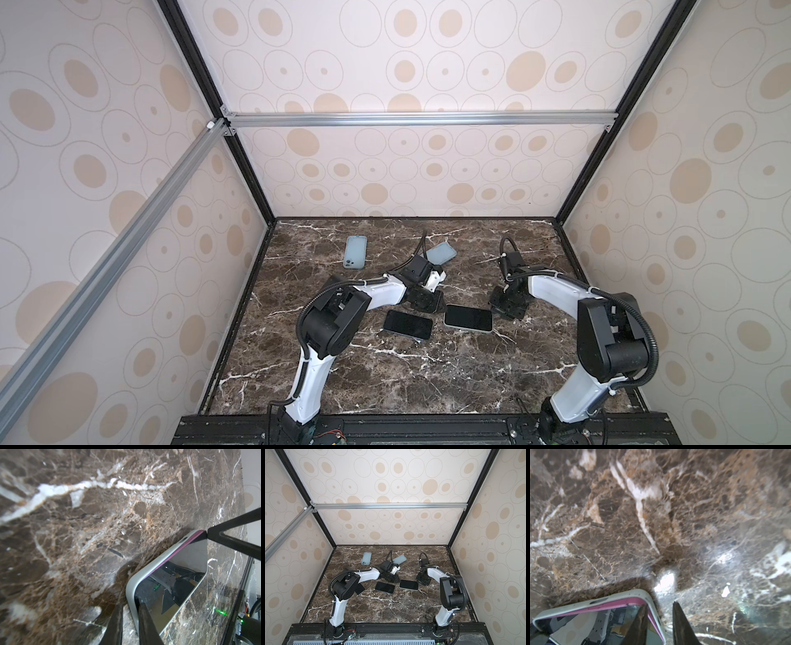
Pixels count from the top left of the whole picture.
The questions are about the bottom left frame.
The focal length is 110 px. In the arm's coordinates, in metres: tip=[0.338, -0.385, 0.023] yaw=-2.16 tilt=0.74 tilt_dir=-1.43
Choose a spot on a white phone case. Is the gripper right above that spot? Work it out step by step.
White phone case: at (130, 589)
Spot straight below the gripper: (129, 610)
Error right in the picture ≈ 0.000 m
Error up in the picture ≈ 0.017 m
Picture right, in the arm's axes = (cos(yaw), sin(yaw)) = (cos(-2.16), sin(-2.16)) = (-0.556, -0.831)
Picture up, in the arm's axes = (-sin(yaw), cos(yaw)) = (0.831, -0.556)
Move = error right × picture right + error up × picture up = 0.000 × (-0.556, -0.831) + 0.017 × (0.831, -0.556) = (0.014, -0.009) m
Goal = tip + move = (0.338, -0.385) + (0.014, -0.009) = (0.352, -0.394) m
Distance to move = √(0.014² + (-0.009)²) = 0.017 m
Lined up (within 0.02 m)? 0.017 < 0.02, so yes
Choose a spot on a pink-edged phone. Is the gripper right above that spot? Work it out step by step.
Pink-edged phone: at (175, 578)
Spot straight below the gripper: (129, 610)
Error right in the picture ≈ 0.061 m
Error up in the picture ≈ 0.017 m
Picture right, in the arm's axes = (cos(yaw), sin(yaw)) = (cos(-2.16), sin(-2.16)) = (-0.556, -0.831)
Picture up, in the arm's axes = (-sin(yaw), cos(yaw)) = (0.831, -0.556)
Move = error right × picture right + error up × picture up = 0.061 × (-0.556, -0.831) + 0.017 × (0.831, -0.556) = (-0.020, -0.060) m
Goal = tip + move = (0.338, -0.385) + (-0.020, -0.060) = (0.318, -0.445) m
Distance to move = √((-0.020)² + (-0.060)²) = 0.063 m
Lined up (within 0.02 m)? 0.063 ≥ 0.02, so no
